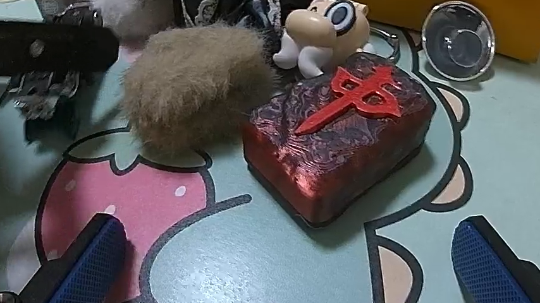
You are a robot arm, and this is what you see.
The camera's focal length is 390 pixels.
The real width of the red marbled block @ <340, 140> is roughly 4.0 centimetres.
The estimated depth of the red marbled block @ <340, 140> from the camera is 10.9 centimetres.
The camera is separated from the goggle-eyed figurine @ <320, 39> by 13.8 centimetres.
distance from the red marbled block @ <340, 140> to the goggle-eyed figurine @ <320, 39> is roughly 4.5 centimetres
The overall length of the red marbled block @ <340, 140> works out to 5.9 centimetres.
